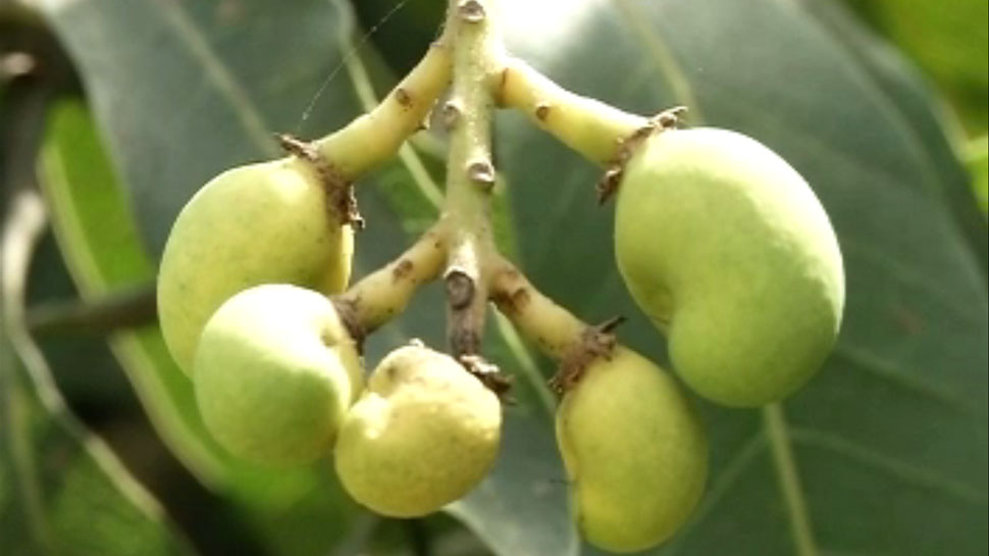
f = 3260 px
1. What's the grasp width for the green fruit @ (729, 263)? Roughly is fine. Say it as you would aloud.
Two centimetres
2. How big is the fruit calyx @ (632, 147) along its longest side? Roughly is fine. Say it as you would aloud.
One centimetre
